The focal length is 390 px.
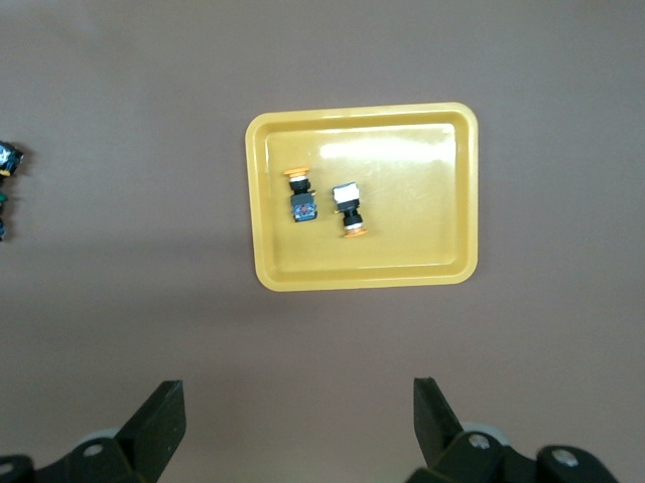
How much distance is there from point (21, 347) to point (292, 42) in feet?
2.184

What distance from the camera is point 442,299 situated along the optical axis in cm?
61.4

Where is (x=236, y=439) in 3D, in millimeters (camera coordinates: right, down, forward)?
(-150, 334, 658)

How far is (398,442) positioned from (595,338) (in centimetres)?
35.7

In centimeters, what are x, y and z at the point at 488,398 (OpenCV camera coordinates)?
(26.7, 25.5, 63.3)

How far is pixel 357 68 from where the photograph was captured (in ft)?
1.869

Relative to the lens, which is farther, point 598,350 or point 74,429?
point 74,429

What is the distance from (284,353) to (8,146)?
0.528 metres

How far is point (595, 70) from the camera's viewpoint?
557mm

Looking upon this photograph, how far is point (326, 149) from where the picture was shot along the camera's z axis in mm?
590

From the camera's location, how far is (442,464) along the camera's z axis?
9.4cm

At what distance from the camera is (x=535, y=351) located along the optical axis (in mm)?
619

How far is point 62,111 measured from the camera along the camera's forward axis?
1.943 ft

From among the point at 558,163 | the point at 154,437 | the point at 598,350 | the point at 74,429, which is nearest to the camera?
the point at 154,437

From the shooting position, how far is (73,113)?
0.592 meters

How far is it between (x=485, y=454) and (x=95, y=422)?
2.491 feet

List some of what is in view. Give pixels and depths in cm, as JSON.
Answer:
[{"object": "yellow tray", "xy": [260, 201], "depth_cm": 58.5}]

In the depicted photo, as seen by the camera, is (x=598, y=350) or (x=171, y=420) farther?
(x=598, y=350)
